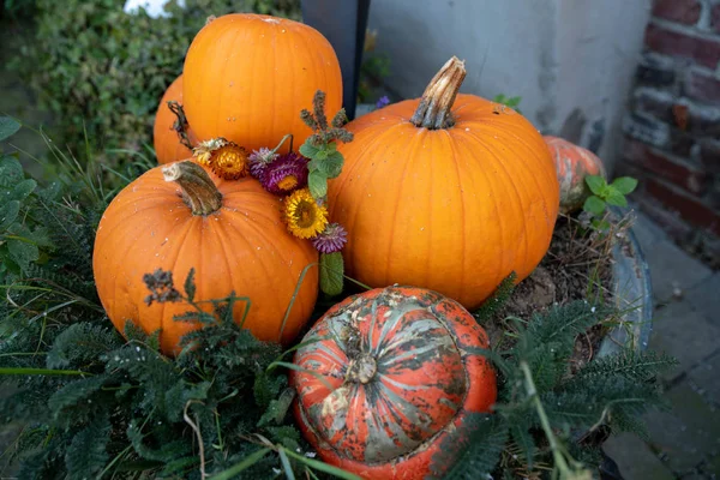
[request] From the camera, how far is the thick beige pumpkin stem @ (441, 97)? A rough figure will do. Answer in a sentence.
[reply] From the lens, the thick beige pumpkin stem @ (441, 97) is about 86 cm away.
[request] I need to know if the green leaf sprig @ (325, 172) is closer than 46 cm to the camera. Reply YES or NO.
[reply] NO
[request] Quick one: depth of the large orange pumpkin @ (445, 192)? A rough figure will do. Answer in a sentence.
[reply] The distance between the lens and the large orange pumpkin @ (445, 192) is 82 cm.
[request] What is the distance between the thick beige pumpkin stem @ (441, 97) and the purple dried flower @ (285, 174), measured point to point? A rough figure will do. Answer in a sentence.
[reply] Measured point to point, the thick beige pumpkin stem @ (441, 97) and the purple dried flower @ (285, 174) are 17 cm apart.
